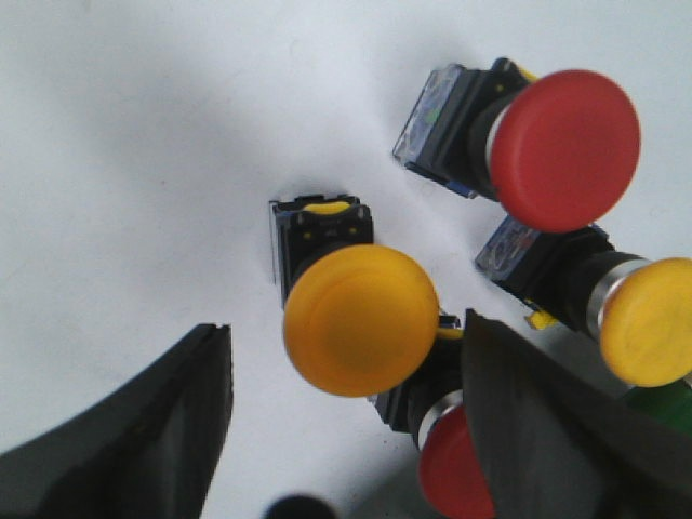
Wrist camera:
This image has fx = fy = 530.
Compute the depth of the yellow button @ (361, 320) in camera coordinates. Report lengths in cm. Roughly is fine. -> 13 centimeters
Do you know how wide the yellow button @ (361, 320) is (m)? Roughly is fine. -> 0.04 meters
